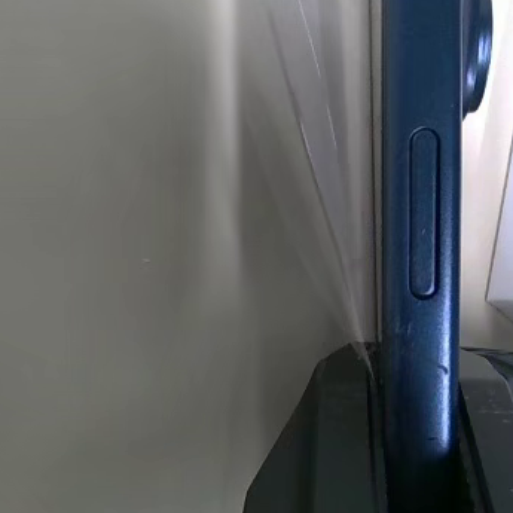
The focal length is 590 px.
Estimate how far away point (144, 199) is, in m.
0.093
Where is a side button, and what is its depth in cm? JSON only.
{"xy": [423, 213], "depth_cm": 6.7}
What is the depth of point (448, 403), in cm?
6.7
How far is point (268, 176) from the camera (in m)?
0.110
